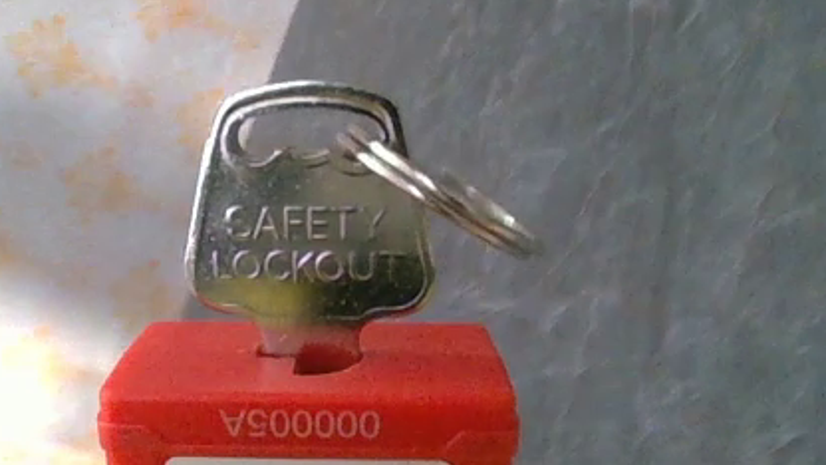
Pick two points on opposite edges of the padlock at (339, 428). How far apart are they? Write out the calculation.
Actual size ≈ 3.7 cm
Edges: (100, 414), (516, 439)
Size in pixels = √((516 - 100)² + (439 - 414)²) = 417 px
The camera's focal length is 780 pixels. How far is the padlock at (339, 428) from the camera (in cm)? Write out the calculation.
Distance from the camera = focal length · actual size / size in pixels = 780 · 3.7 / 417 = 6.9 cm
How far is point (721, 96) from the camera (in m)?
0.273
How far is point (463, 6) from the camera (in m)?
0.419
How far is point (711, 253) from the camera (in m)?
0.261
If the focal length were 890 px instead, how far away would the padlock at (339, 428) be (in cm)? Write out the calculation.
Distance from the camera = focal length · actual size / size in pixels = 890 · 3.7 / 417 = 7.9 cm
